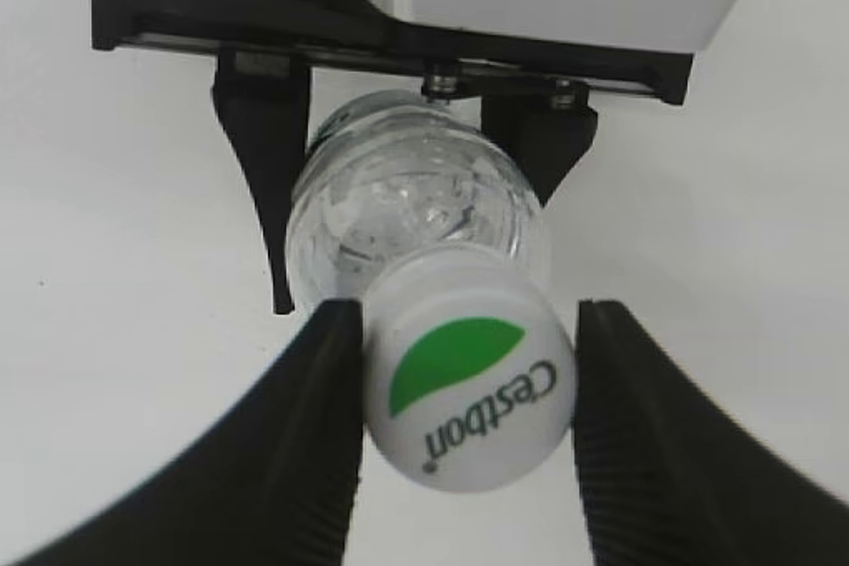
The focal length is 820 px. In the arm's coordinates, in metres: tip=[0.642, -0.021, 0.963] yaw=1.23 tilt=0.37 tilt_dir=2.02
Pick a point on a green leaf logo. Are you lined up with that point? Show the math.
Green leaf logo: at (448, 357)
Spot straight below the gripper: (472, 363)
Error right in the picture ≈ -0.007 m
Error up in the picture ≈ 0.006 m
Picture right, in the arm's axes = (cos(yaw), sin(yaw)) = (cos(1.23), sin(1.23)) = (0.334, 0.942)
Picture up, in the arm's axes = (-sin(yaw), cos(yaw)) = (-0.942, 0.334)
Move = error right · picture right + error up · picture up = -0.007 · (0.334, 0.942) + 0.006 · (-0.942, 0.334) = (-0.008, -0.005) m
New position = tip + move = (0.642, -0.021) + (-0.008, -0.005) = (0.634, -0.026) m
Distance to move = √((-0.008)² + (-0.005)²) = 0.009 m
Lined up (within 0.02 m)? 0.009 < 0.02, so yes
